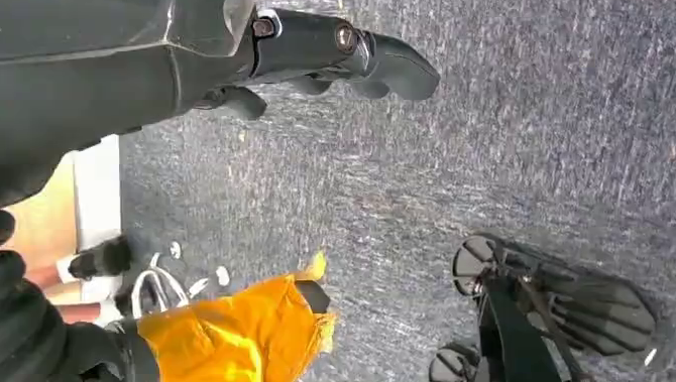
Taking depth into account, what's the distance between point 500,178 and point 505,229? approx. 6.2 cm
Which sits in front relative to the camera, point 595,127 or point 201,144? point 595,127
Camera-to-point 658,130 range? approx. 43.8 cm
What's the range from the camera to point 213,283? approx. 89.4 cm
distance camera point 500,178 approx. 53.3 cm
